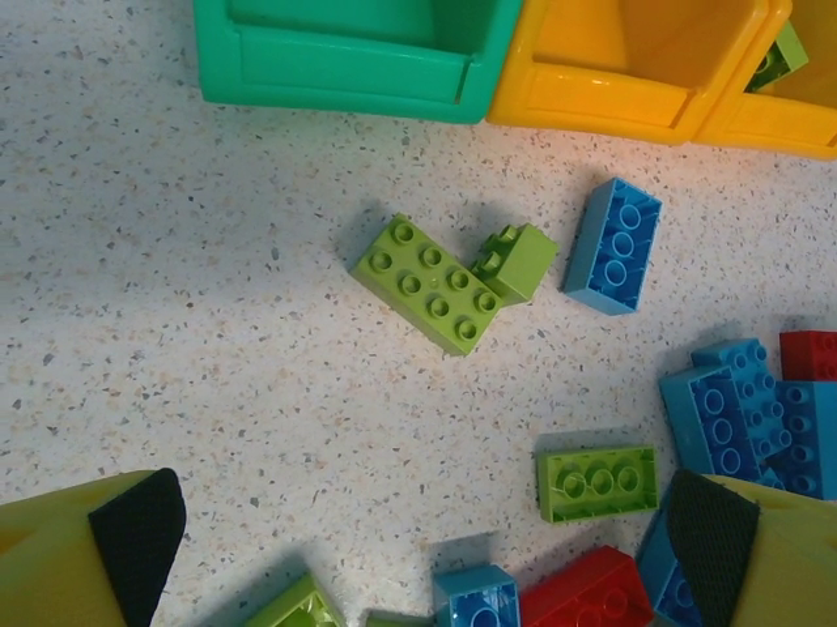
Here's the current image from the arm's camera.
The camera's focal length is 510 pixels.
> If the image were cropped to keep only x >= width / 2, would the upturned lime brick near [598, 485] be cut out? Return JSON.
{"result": "no"}
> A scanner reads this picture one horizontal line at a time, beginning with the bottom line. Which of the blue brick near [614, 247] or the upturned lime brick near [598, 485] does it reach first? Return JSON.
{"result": "the upturned lime brick"}
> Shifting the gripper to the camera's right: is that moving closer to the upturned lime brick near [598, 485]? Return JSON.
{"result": "yes"}
